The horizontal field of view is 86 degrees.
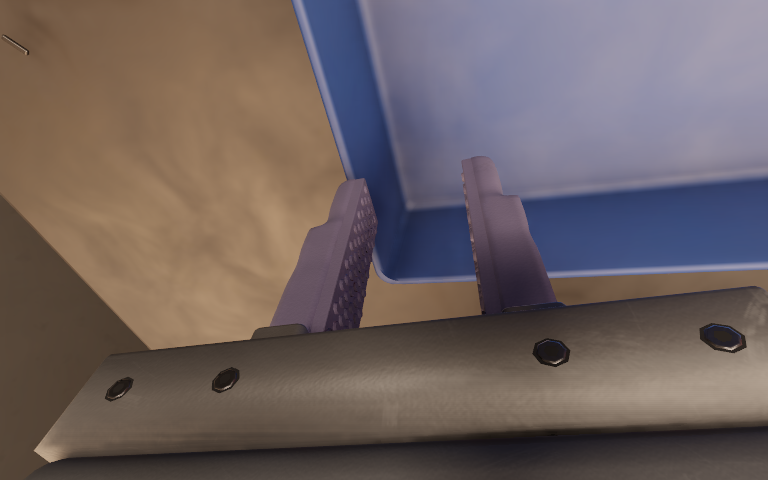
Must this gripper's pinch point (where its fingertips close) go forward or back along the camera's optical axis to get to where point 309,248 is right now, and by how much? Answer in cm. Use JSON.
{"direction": "back", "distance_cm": 3.4}

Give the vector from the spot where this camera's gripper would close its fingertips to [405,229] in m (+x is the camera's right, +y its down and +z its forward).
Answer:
(-0.001, 0.012, 0.054)

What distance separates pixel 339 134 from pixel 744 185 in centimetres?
17.0

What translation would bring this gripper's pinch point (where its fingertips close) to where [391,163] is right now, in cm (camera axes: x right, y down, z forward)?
(-0.9, -2.0, 4.9)

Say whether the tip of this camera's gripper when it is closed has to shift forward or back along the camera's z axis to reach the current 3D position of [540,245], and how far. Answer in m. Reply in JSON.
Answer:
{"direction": "forward", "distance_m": 0.021}

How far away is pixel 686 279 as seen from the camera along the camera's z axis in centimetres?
21.8

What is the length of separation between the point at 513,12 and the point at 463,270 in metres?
0.10

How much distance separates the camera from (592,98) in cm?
17.1

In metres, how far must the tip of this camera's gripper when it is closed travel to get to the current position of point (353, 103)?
0.04

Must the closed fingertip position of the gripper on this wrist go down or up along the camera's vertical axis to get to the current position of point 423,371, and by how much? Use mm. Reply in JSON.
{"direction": "down", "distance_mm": 36}

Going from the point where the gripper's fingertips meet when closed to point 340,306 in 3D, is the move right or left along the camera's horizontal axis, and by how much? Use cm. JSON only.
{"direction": "left", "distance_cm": 2.3}

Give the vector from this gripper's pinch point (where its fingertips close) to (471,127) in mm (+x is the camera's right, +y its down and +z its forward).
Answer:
(28, -34, 36)

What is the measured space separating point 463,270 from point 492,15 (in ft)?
0.33

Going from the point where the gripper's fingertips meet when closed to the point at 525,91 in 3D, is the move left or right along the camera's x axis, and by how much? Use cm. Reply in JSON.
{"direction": "right", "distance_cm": 4.7}

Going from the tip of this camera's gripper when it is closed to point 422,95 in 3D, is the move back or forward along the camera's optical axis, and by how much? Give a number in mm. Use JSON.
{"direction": "forward", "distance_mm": 32}

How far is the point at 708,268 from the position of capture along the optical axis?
14.4cm

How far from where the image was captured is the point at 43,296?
1096 millimetres

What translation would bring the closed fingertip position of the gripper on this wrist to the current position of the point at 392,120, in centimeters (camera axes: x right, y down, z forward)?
(-0.8, -3.8, 4.1)

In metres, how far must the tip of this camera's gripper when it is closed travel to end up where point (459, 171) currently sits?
0.06

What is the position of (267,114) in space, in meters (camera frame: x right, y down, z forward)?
(-0.058, -0.063, 0.207)
